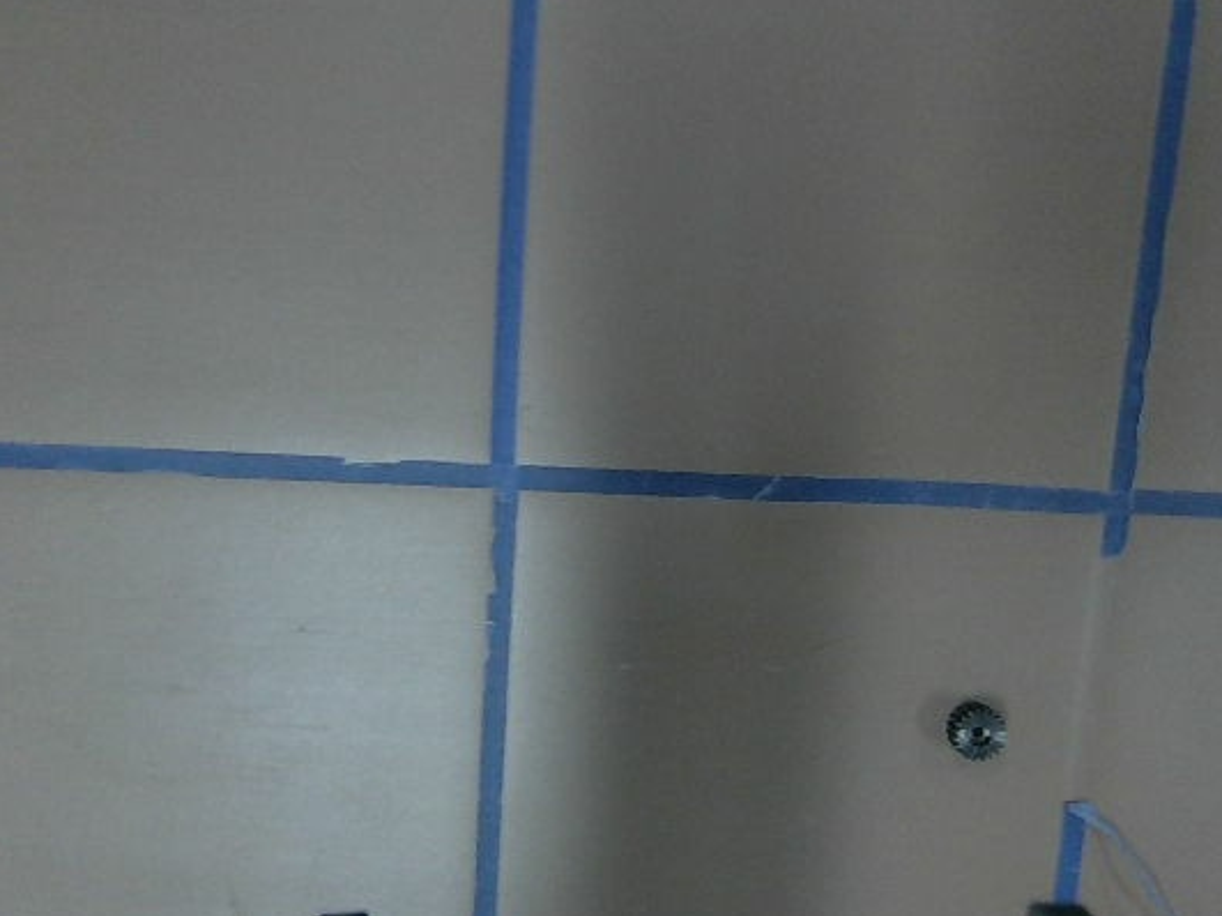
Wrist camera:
How wide is the small dark toothed bearing gear near x=974, y=726, for grasping purposes?
Options: 2.4 cm | 4.5 cm | 1.3 cm
2.4 cm
Tell me how far into the scene the small dark toothed bearing gear near x=974, y=726 sits, measured from the camera.
Options: 82.9 cm | 172.2 cm | 39.9 cm
39.9 cm
